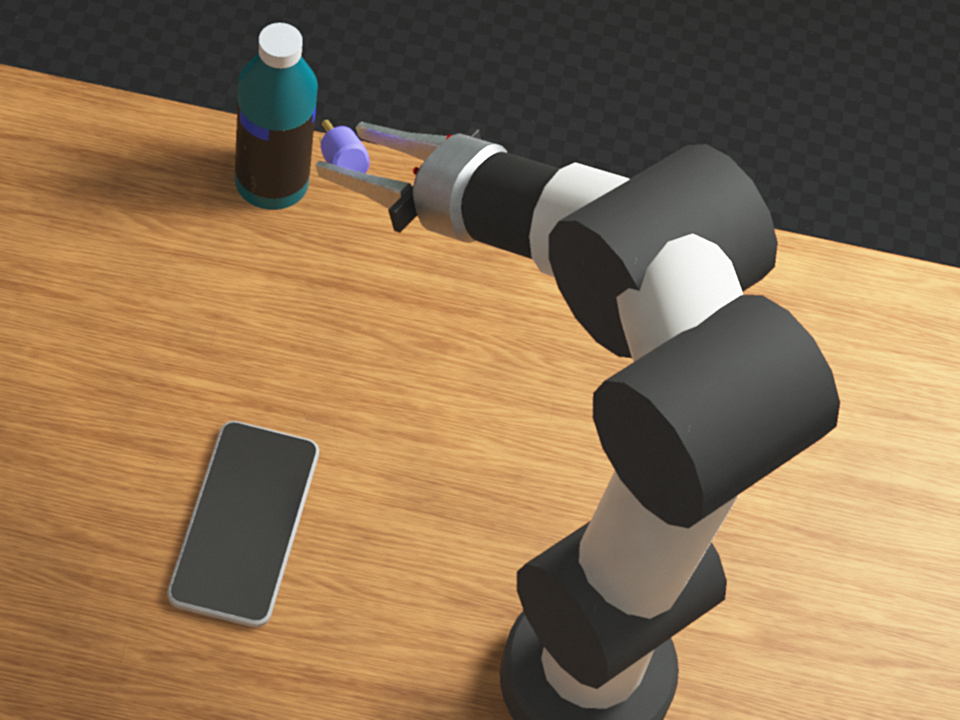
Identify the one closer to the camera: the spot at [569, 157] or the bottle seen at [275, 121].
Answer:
bottle seen at [275, 121]
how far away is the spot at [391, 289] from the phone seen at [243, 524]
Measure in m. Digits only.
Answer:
0.23
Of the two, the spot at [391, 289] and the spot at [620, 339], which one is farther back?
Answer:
spot at [391, 289]
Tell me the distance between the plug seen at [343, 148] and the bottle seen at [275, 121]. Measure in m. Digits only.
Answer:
0.22
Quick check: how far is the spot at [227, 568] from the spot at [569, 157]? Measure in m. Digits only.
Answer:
1.46
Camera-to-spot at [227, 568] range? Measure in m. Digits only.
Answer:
1.59
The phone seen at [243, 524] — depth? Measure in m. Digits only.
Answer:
1.61
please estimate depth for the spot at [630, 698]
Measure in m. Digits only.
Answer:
1.55
